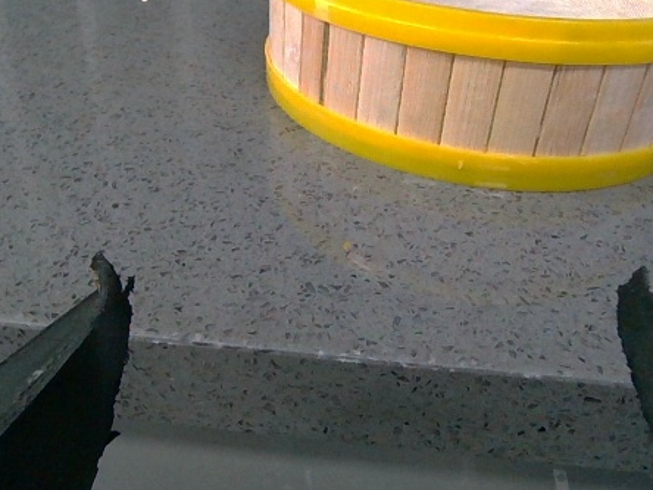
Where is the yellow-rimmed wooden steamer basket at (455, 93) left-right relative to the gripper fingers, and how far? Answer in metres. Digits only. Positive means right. +0.042
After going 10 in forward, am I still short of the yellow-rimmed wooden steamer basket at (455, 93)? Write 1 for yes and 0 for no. 0
